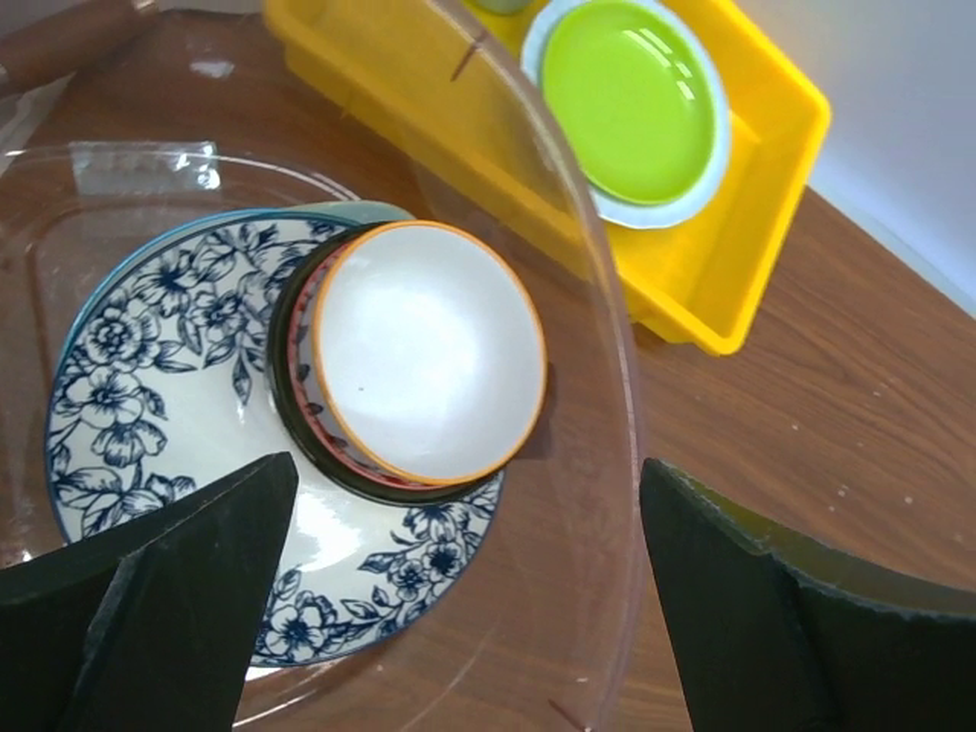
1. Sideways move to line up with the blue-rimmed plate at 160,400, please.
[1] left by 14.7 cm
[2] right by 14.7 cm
1
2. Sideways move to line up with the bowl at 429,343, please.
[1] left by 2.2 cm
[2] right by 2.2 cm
1
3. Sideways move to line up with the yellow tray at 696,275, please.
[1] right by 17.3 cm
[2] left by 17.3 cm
1
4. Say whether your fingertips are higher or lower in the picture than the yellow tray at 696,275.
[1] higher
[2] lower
2
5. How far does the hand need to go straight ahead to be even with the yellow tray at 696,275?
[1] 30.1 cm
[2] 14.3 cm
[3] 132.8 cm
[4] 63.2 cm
1
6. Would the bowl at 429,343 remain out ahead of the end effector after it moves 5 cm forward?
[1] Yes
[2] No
1
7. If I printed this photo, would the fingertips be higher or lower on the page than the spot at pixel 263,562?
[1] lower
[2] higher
2
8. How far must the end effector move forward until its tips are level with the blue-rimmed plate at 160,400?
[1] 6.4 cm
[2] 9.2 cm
2
